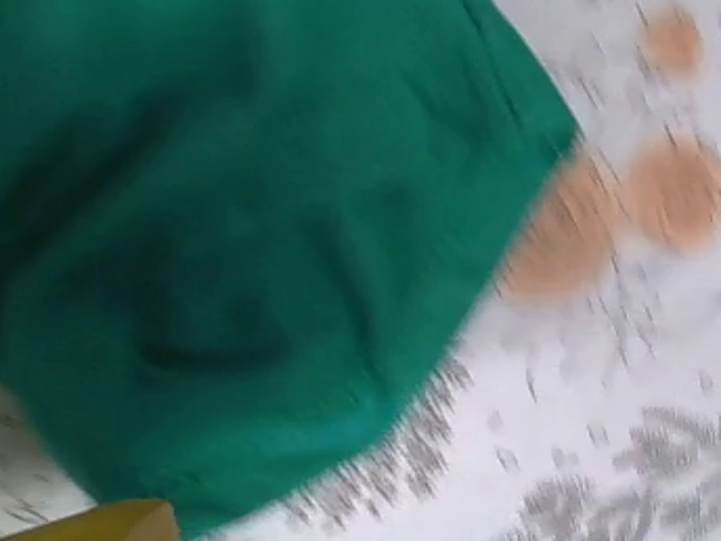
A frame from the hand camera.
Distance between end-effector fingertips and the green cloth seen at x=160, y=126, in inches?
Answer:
3.7
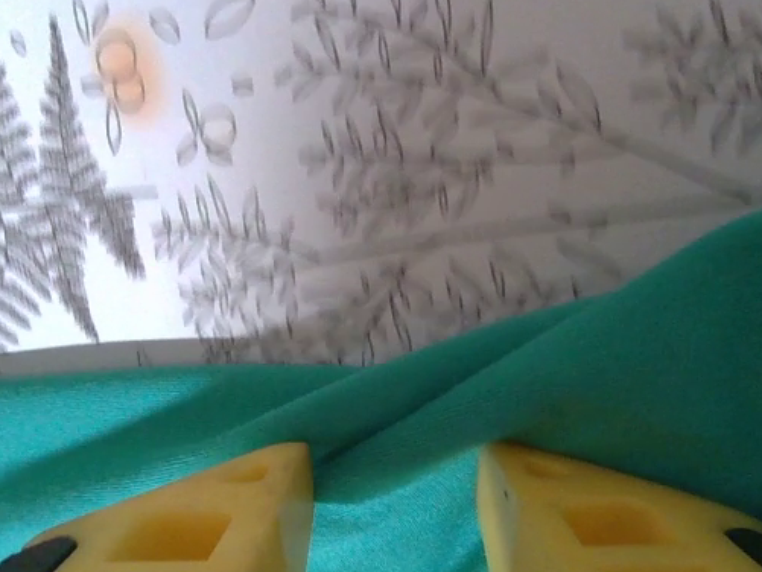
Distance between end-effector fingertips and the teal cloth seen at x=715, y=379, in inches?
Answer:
1.9
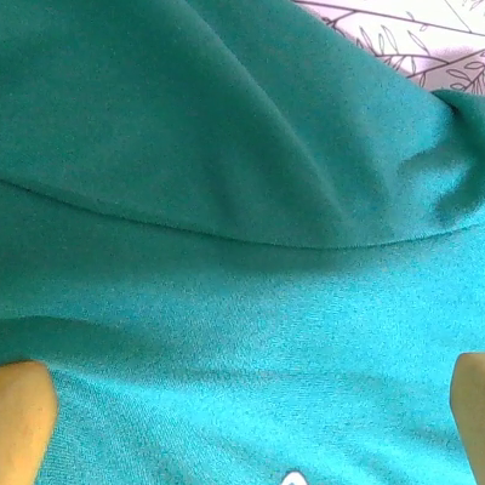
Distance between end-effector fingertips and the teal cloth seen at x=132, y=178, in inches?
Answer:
1.8
